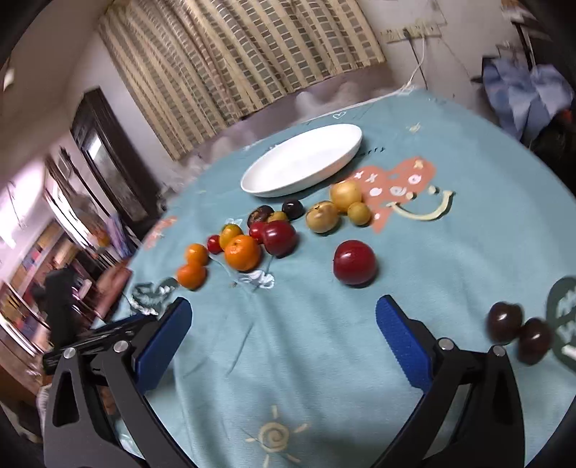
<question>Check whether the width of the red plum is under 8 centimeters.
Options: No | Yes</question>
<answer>Yes</answer>
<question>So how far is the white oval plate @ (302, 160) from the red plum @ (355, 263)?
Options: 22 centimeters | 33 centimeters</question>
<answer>33 centimeters</answer>
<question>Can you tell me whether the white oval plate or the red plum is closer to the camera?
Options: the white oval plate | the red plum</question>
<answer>the red plum</answer>
